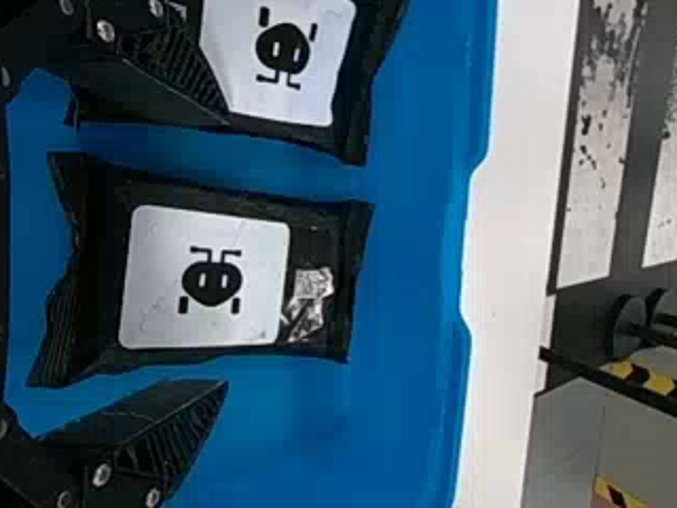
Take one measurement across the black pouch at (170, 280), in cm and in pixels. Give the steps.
Actual size: about 12.5 cm
Edges: (67, 271), (351, 296)
Size in the image = sqrt((351 - 67)^2 + (296 - 271)^2) = 285 px
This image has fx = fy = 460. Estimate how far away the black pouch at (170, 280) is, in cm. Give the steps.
Depth = focal length * actual size / size in the image = 460 * 12.5 / 285 = 20.2 cm
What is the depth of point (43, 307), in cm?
17.7
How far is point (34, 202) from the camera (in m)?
0.170
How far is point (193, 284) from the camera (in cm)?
19.3
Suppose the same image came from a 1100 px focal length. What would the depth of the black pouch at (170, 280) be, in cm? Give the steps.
Depth = focal length * actual size / size in the image = 1100 * 12.5 / 285 = 48.2 cm
